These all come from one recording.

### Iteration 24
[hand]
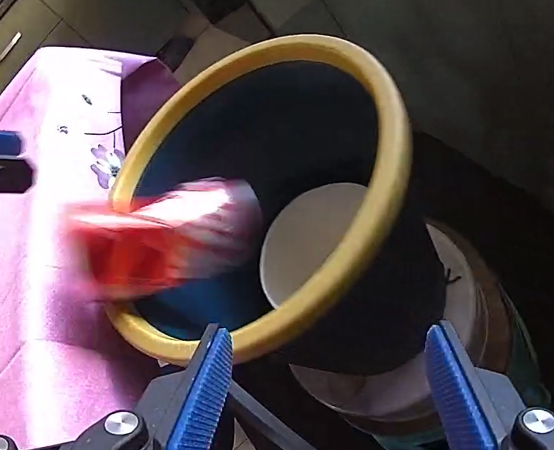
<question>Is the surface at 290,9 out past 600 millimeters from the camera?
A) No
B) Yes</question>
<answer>B</answer>
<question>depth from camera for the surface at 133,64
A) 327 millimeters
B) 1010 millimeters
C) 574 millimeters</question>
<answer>C</answer>

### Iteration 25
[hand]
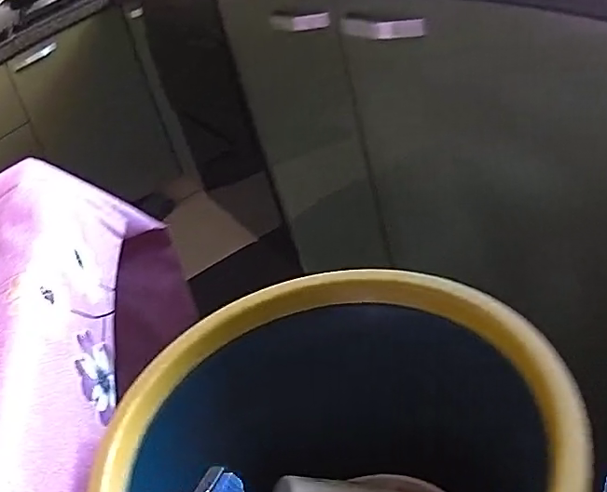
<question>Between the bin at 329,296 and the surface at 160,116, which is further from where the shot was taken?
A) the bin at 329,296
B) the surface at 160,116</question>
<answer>B</answer>
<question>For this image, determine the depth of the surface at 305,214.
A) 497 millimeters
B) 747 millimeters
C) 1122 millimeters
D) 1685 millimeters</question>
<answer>C</answer>
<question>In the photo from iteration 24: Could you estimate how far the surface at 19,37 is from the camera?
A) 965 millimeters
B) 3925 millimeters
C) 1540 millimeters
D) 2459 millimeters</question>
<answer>C</answer>
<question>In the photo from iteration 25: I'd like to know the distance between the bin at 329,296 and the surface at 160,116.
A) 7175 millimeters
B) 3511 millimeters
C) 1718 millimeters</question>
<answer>C</answer>
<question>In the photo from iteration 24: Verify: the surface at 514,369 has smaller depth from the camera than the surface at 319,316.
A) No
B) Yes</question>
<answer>A</answer>
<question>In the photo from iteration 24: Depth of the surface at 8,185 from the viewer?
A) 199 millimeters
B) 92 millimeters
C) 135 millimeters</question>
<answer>A</answer>
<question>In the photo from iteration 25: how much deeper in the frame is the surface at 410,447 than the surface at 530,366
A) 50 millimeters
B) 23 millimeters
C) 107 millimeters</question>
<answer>C</answer>
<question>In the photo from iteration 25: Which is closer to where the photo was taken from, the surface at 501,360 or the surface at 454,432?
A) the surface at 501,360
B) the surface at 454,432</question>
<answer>A</answer>
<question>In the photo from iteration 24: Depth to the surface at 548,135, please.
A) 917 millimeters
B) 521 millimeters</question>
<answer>B</answer>
